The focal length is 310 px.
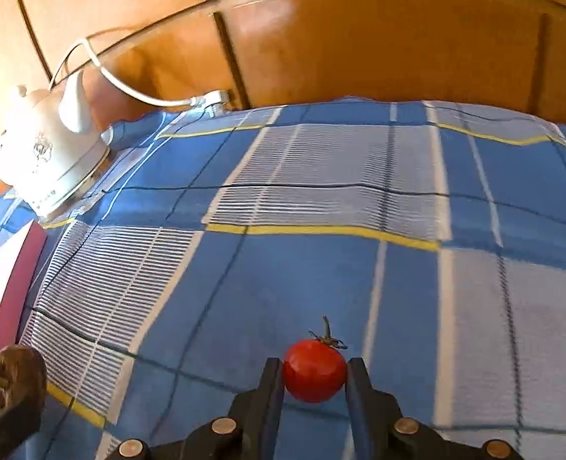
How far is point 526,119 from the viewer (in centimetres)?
25.6

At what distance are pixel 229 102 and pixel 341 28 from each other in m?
0.186

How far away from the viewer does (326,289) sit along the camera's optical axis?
0.170 m

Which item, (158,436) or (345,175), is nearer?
(158,436)

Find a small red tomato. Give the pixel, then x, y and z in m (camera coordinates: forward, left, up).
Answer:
[314, 371], at (0.103, -0.011, -0.051)

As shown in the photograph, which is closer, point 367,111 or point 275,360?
point 275,360

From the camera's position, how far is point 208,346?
0.160m

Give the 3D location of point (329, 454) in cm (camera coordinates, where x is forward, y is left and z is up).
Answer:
(10.7, -1.8, -9.6)

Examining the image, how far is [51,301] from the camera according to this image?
0.676ft

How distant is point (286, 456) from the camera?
0.110 meters

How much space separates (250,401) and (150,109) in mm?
505

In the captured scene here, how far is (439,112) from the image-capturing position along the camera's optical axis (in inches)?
11.29

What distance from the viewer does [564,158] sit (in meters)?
0.194

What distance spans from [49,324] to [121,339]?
0.084 m

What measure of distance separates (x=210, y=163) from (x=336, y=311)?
20.9cm

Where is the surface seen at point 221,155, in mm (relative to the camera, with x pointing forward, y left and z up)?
(310, 64, 78)

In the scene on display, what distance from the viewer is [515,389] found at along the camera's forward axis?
0.330 ft

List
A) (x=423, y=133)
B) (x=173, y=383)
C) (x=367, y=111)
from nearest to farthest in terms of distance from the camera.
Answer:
(x=173, y=383), (x=423, y=133), (x=367, y=111)
